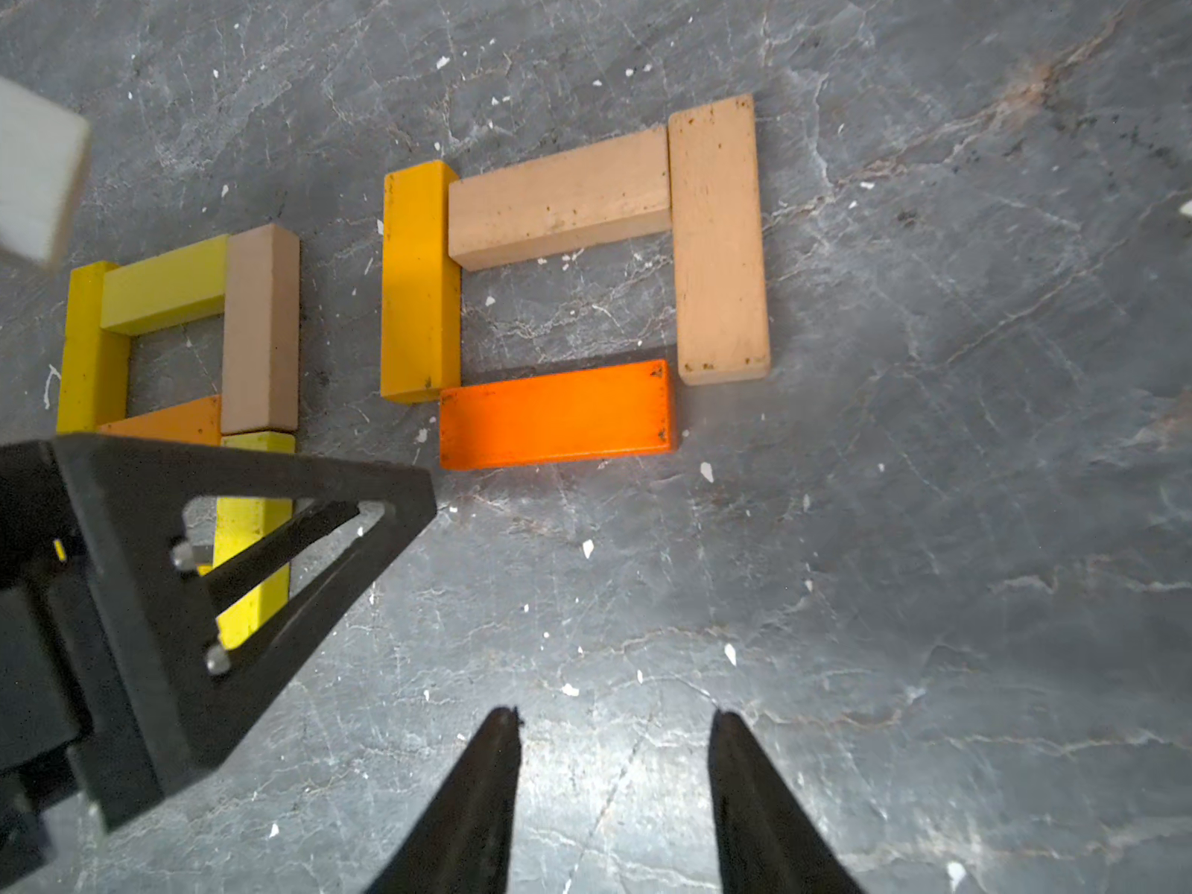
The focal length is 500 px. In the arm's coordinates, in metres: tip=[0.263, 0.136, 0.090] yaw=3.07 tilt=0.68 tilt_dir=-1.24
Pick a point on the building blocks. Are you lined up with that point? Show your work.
Building blocks: pixel (557, 200)
Going straight down, the gripper lands at: (692, 644)
Offset right in the picture ≈ -0.046 m
Offset up in the picture ≈ 0.149 m
Picture right, in the arm's axes = (cos(yaw), sin(yaw)) = (cos(3.07), sin(3.07)) = (-0.997, 0.072)
Picture up, in the arm's axes = (-sin(yaw), cos(yaw)) = (-0.072, -0.997)
Move = offset right × picture right + offset up × picture up = -0.046 × (-0.997, 0.072) + 0.149 × (-0.072, -0.997) = (0.035, -0.152) m
Target = tip + move = (0.263, 0.136) + (0.035, -0.152) = (0.298, -0.016) m
Distance to move = √(0.035² + (-0.152)²) = 0.156 m
Lined up (within 0.02 m)? 0.156 ≥ 0.02, so no
